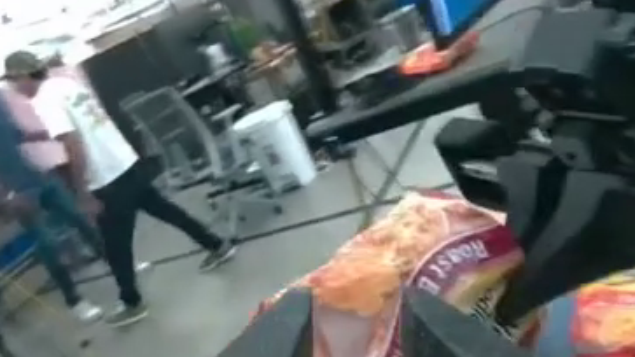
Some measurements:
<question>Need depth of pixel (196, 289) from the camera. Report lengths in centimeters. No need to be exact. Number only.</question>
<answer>337</answer>
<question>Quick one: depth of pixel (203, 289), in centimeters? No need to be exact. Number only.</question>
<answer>333</answer>
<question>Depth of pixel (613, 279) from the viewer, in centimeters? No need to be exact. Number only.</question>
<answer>53</answer>
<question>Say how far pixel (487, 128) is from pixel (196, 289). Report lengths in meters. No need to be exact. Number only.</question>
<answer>3.23</answer>
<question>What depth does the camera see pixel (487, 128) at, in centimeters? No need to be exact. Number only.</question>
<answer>34</answer>
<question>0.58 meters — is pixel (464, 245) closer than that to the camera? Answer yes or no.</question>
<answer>yes</answer>
